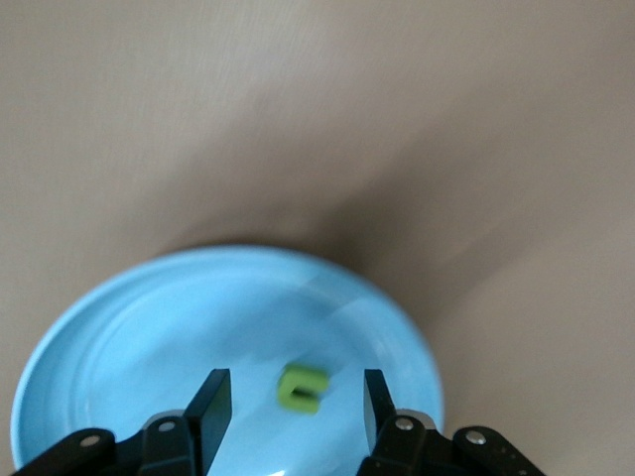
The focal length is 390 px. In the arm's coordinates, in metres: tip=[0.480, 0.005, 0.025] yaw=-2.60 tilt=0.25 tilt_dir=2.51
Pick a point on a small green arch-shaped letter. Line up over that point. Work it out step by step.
Small green arch-shaped letter: at (300, 387)
Spot straight below the gripper: (293, 349)
Offset right in the picture ≈ 0.002 m
Offset up in the picture ≈ -0.021 m
Picture right, in the arm's axes = (cos(yaw), sin(yaw)) = (cos(-2.60), sin(-2.60)) = (-0.857, -0.516)
Picture up, in the arm's axes = (-sin(yaw), cos(yaw)) = (0.516, -0.857)
Move = offset right × picture right + offset up × picture up = 0.002 × (-0.857, -0.516) + (-0.021) × (0.516, -0.857) = (-0.013, 0.017) m
New position = tip + move = (0.480, 0.005) + (-0.013, 0.017) = (0.467, 0.022) m
Length of the move = √((-0.013)² + 0.017²) = 0.021 m
Already lined up (within 0.02 m)? 0.021 ≥ 0.02, so no
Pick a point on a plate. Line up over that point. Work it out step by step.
Plate: at (119, 328)
Spot straight below the gripper: (293, 349)
Offset right in the picture ≈ -0.080 m
Offset up in the picture ≈ 0.018 m
Picture right, in the arm's axes = (cos(yaw), sin(yaw)) = (cos(-2.60), sin(-2.60)) = (-0.857, -0.516)
Picture up, in the arm's axes = (-sin(yaw), cos(yaw)) = (0.516, -0.857)
Move = offset right × picture right + offset up × picture up = -0.080 × (-0.857, -0.516) + 0.018 × (0.516, -0.857) = (0.078, 0.026) m
New position = tip + move = (0.480, 0.005) + (0.078, 0.026) = (0.558, 0.031) m
Length of the move = √(0.078² + 0.026²) = 0.082 m
Already lined up (within 0.02 m)? 0.082 ≥ 0.02, so no
